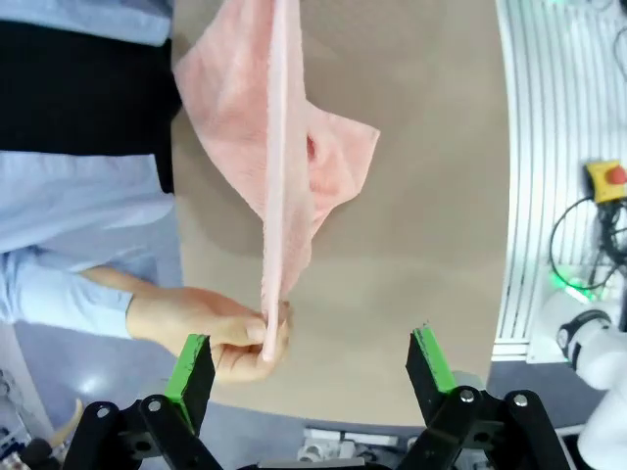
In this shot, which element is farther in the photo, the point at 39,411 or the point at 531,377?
the point at 39,411

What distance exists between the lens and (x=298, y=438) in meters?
1.767

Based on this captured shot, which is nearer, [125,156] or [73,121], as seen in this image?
[73,121]

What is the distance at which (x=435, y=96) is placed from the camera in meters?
0.506

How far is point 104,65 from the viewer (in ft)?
1.480

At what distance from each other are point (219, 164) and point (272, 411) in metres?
0.515

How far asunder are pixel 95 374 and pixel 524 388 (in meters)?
2.697

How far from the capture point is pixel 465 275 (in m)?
0.557

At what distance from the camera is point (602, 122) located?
0.560m

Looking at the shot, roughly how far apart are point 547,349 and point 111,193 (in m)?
0.943

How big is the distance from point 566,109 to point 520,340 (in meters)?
0.525

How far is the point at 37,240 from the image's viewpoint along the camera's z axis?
0.380 m

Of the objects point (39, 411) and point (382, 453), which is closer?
point (382, 453)

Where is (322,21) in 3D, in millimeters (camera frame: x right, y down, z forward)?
(16, -365, 513)

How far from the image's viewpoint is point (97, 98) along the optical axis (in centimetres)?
45.7

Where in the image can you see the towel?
[285,147]

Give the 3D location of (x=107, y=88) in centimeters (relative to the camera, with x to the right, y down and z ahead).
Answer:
(-33.2, -24.5, 47.0)

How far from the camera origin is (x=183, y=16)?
0.556 metres
